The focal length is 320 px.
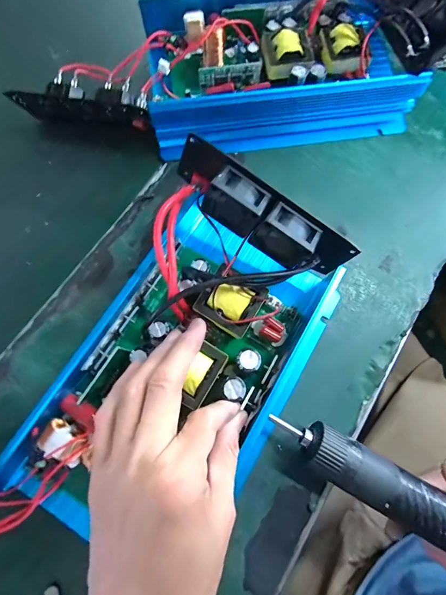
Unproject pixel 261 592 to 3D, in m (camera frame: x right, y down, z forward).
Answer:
(0.028, 0.213, 0.248)

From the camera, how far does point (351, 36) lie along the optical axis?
294 mm

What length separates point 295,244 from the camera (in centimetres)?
21.2

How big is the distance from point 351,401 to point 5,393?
288 mm

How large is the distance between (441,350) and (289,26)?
3.627 feet

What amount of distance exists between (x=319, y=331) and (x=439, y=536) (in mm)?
157

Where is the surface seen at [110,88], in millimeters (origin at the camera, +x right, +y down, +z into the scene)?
(-114, -211, 312)

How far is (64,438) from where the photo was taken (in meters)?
0.225

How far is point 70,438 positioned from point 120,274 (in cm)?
13.5

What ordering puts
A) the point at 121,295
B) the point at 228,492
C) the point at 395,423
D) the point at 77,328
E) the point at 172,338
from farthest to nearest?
the point at 395,423
the point at 77,328
the point at 121,295
the point at 172,338
the point at 228,492

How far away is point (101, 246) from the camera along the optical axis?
30.5 cm

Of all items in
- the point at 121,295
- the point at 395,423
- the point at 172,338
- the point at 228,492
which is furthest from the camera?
the point at 395,423

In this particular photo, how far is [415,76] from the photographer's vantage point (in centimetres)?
28.2

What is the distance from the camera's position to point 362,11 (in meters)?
0.297

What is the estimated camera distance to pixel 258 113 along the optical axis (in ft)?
0.989

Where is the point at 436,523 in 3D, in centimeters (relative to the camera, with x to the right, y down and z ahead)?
(14.4, 15.1, 22.7)

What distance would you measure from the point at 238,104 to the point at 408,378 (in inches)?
16.55

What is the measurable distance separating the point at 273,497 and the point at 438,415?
11.87 inches

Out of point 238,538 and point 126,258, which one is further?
point 126,258

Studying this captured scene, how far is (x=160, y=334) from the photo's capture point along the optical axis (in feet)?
0.799

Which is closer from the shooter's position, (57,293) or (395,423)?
(57,293)

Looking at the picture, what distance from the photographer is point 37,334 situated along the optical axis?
11.10 inches

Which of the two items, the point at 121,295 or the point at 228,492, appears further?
the point at 121,295
